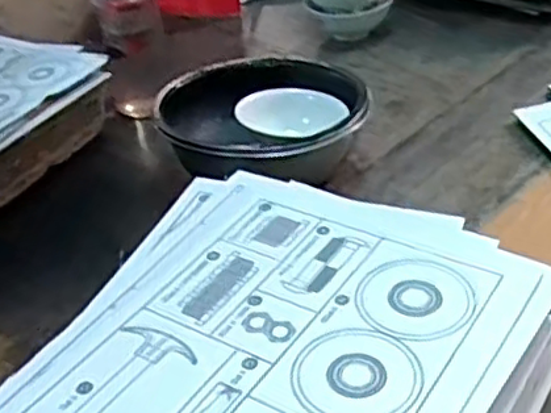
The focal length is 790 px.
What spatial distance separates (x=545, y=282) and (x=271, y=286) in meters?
0.178

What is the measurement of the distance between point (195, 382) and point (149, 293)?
0.314 ft

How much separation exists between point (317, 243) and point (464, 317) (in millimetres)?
122

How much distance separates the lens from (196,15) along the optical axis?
137.2 cm

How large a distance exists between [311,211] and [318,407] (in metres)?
0.192

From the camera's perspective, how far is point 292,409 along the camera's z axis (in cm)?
43.8

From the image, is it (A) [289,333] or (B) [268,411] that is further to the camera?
(A) [289,333]

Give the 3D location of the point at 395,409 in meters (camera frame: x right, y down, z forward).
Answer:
(0.066, 0.111, 0.429)

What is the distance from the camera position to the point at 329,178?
941mm

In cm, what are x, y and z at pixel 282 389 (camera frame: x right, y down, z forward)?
(0.4, 10.5, 44.9)

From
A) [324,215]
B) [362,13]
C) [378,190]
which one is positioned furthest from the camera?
[362,13]

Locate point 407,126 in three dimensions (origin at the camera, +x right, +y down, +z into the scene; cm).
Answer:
(17.1, -10.4, 102.0)

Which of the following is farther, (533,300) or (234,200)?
(234,200)

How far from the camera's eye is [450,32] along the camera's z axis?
4.087 ft

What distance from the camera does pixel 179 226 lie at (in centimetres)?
60.6

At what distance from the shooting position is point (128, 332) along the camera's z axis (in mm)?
501

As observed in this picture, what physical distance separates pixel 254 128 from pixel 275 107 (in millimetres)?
36

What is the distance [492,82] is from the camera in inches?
42.60

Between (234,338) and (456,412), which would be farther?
(234,338)

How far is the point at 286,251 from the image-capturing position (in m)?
0.553

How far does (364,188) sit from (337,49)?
414 millimetres

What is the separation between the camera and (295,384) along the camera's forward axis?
0.452m

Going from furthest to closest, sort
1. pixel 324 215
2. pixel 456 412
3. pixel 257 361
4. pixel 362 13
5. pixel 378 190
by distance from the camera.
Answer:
1. pixel 362 13
2. pixel 378 190
3. pixel 324 215
4. pixel 257 361
5. pixel 456 412
